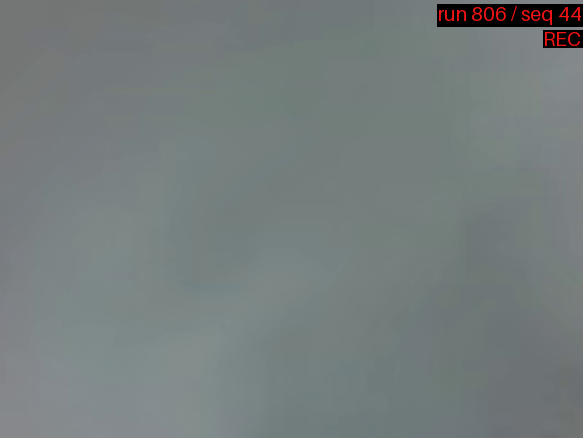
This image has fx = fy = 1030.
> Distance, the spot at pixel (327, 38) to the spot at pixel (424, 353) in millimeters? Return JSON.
{"answer_mm": 66}
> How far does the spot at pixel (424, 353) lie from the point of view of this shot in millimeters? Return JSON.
{"answer_mm": 204}
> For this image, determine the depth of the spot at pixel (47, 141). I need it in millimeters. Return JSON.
{"answer_mm": 220}
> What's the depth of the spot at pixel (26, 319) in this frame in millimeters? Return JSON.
{"answer_mm": 220}
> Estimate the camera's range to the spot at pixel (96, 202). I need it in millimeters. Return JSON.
{"answer_mm": 218}
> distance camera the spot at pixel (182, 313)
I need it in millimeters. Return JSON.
{"answer_mm": 214}
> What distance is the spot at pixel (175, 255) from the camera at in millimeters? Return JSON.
{"answer_mm": 214}
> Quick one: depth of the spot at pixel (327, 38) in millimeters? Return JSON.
{"answer_mm": 210}
